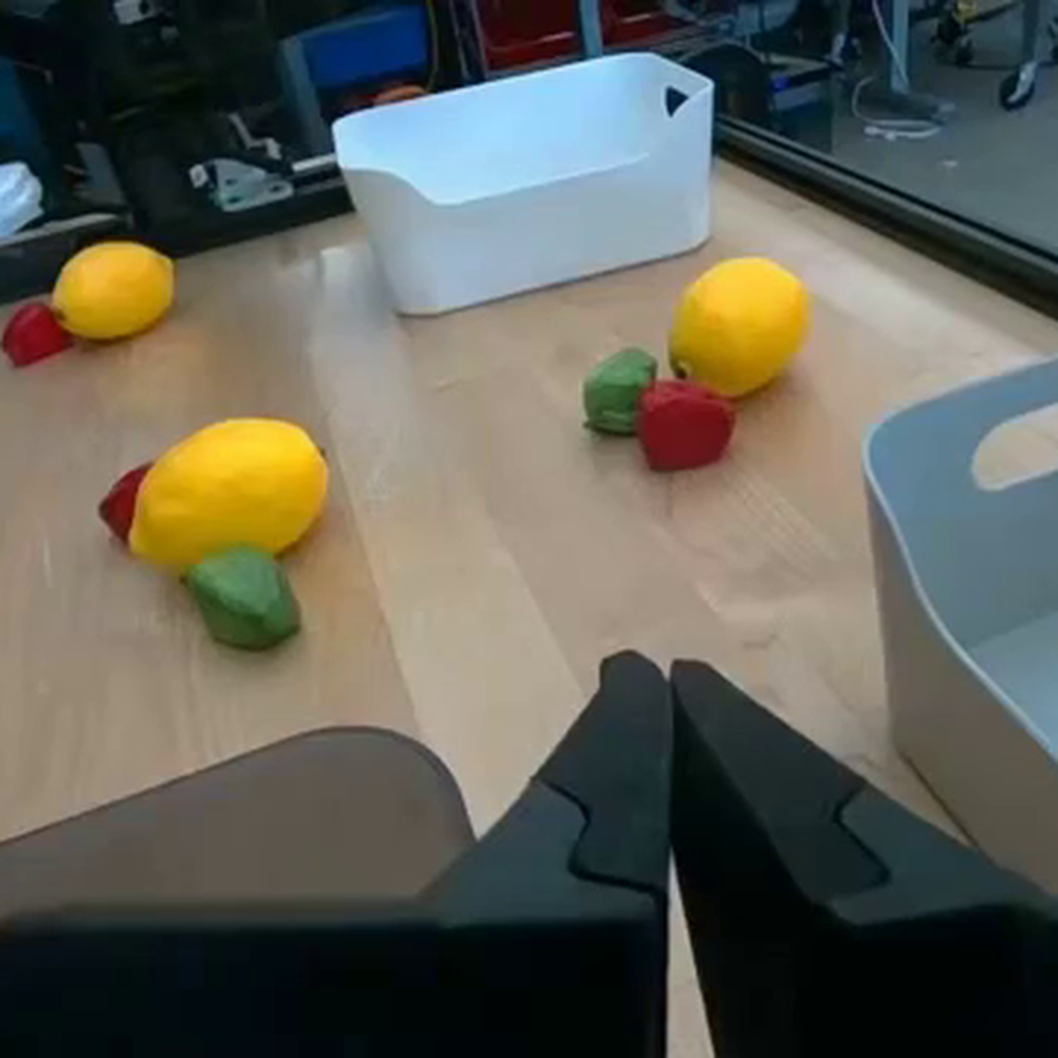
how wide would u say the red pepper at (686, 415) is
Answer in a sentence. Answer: I'd put it at 34 millimetres.
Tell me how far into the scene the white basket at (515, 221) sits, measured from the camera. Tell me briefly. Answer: Maybe 480 millimetres.
